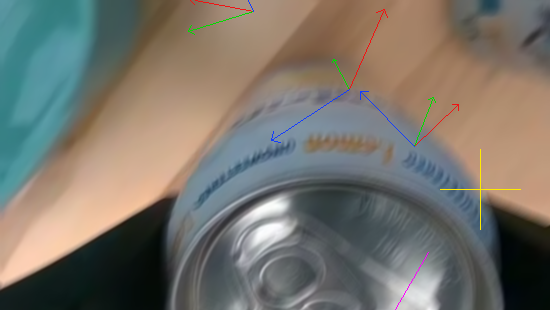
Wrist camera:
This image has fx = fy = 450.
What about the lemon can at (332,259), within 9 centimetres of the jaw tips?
yes
